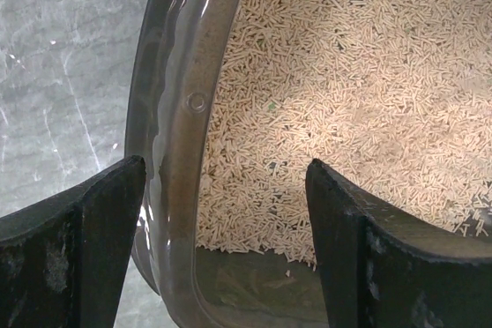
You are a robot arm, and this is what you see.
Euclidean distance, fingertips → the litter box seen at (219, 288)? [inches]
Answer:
3.9 inches
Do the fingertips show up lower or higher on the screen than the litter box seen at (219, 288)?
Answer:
higher
